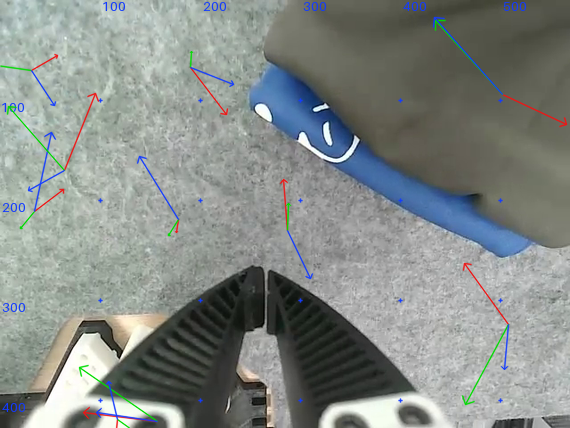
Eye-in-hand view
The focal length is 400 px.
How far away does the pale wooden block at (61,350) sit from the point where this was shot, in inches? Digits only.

9.9

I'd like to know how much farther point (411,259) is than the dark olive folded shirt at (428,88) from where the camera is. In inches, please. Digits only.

4.0

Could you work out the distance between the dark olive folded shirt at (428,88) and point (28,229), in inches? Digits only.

8.7

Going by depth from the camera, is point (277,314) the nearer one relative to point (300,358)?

no

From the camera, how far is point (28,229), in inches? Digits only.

9.0

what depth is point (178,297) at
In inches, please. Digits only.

9.8

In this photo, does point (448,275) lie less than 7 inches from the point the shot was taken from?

no

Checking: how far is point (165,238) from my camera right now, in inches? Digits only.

9.3

